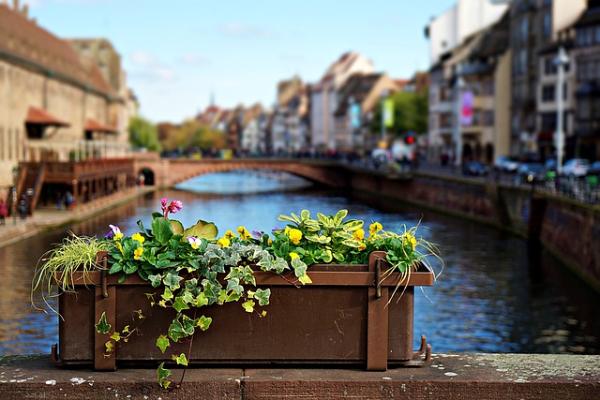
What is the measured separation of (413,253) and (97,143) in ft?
226

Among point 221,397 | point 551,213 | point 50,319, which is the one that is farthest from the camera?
point 551,213

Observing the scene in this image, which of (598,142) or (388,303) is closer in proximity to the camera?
(388,303)

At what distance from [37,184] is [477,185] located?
24391mm

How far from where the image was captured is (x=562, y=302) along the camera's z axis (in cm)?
2725

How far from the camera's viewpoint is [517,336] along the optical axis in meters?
22.5

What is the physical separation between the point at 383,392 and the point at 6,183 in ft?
168

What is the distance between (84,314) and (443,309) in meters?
20.2

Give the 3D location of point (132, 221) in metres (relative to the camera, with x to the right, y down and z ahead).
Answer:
(-8.13, 1.05, 48.69)

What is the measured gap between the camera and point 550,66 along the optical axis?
258 feet

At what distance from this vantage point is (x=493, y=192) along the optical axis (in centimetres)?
5334

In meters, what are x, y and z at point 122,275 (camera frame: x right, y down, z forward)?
(-1.08, 0.46, 6.09)

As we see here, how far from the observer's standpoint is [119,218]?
51375 mm

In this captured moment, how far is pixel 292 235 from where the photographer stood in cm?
622

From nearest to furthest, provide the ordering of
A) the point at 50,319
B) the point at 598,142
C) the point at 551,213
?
the point at 50,319, the point at 551,213, the point at 598,142

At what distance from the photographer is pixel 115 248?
618 cm

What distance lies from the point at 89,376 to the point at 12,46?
2259 inches

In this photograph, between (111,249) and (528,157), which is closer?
(111,249)

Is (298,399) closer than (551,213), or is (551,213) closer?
(298,399)

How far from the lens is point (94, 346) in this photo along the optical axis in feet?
20.3

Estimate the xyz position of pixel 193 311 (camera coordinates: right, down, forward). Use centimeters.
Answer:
(-66, 69, 621)

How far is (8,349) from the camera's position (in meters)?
19.3

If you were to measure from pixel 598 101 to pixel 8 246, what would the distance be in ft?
160
